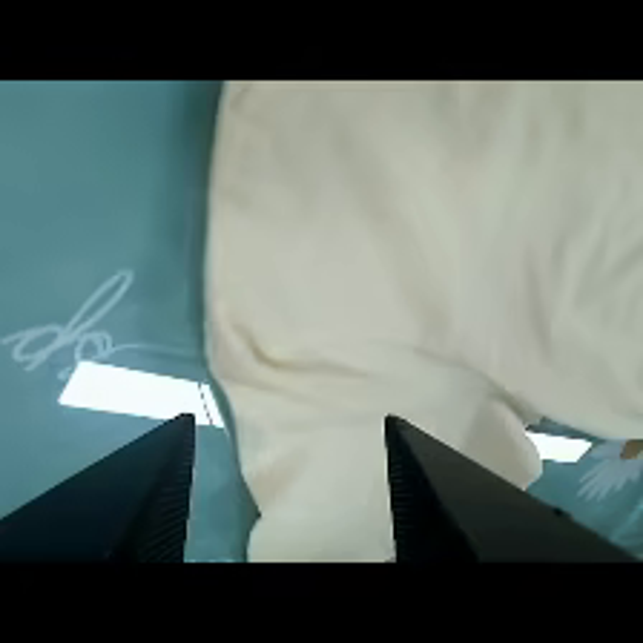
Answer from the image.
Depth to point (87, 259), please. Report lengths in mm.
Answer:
213 millimeters
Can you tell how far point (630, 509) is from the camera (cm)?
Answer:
58.7 centimeters
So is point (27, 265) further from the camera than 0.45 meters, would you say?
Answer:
Nope
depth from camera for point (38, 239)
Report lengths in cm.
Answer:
20.2 centimeters
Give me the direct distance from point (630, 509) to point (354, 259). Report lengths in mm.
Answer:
449 millimeters
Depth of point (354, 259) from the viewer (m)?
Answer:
0.267 meters
